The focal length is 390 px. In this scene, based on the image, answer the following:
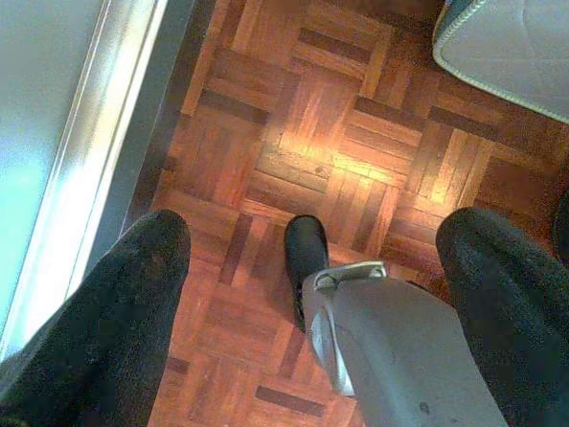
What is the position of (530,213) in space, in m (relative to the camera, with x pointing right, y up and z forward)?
(0.417, -0.001, 0.656)

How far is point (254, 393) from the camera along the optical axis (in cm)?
65.6

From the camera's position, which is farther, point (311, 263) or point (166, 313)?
point (311, 263)

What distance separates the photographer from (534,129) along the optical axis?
64.6cm

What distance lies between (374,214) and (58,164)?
0.462 metres

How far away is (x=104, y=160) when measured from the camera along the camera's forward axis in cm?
51.6

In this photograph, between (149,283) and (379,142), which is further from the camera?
(379,142)

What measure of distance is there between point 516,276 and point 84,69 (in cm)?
52.7

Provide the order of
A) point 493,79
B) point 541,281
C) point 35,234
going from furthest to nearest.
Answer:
point 493,79 → point 35,234 → point 541,281

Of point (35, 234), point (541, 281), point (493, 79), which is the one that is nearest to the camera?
point (541, 281)

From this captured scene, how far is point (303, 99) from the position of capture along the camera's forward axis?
0.632 m

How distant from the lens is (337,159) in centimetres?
64.0

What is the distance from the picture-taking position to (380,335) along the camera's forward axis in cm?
18.3

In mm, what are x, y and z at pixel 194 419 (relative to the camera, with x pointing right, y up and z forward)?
(-151, -348, 656)

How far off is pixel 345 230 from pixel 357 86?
23.5 centimetres

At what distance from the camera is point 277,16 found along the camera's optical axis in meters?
0.621

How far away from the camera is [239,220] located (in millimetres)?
641

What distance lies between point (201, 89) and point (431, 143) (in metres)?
0.385

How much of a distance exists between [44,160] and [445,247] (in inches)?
19.52

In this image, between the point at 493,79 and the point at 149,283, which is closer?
the point at 149,283

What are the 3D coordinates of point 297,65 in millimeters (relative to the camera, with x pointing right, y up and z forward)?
(21, 239, 627)

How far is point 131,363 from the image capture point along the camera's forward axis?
6.7 centimetres

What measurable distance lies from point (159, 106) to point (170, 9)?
0.123 m
